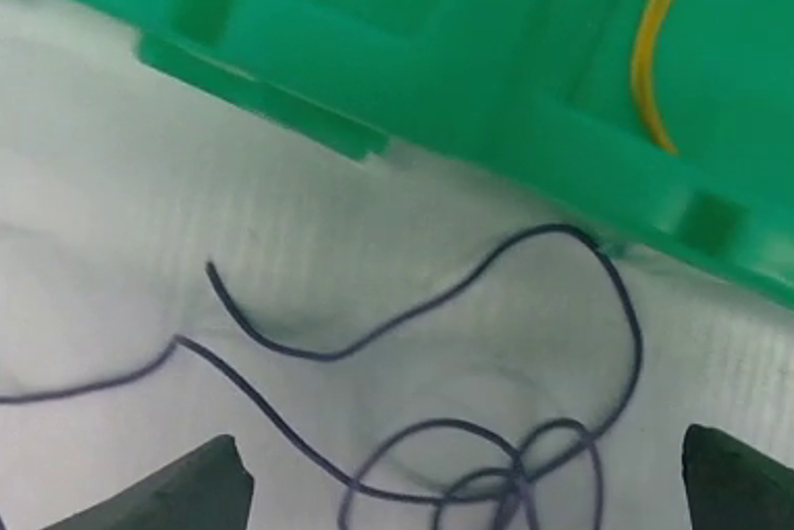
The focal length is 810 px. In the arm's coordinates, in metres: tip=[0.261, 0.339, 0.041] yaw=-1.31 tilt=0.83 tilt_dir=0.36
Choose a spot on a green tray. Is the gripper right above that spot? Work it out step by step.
Green tray: at (458, 21)
Where the gripper would land: (479, 426)
Offset right in the image ~ 0.006 m, after correcting for the viewing angle (in raw pixels, the point is left of the landing spot)
Offset up in the image ~ 0.058 m
Image right, in the arm's axes = (cos(yaw), sin(yaw)) = (cos(-1.31), sin(-1.31)) = (0.258, -0.966)
Image up, in the arm's axes = (-sin(yaw), cos(yaw)) = (0.966, 0.258)
Move = offset right * image right + offset up * image up = 0.006 * (0.258, -0.966) + 0.058 * (0.966, 0.258) = (0.058, 0.009) m
New position = tip + move = (0.261, 0.339) + (0.058, 0.009) = (0.319, 0.348) m
Distance to move = sqrt(0.058**2 + 0.009**2) = 0.059 m
Lined up (within 0.02 m)? 0.059 >= 0.02, so no
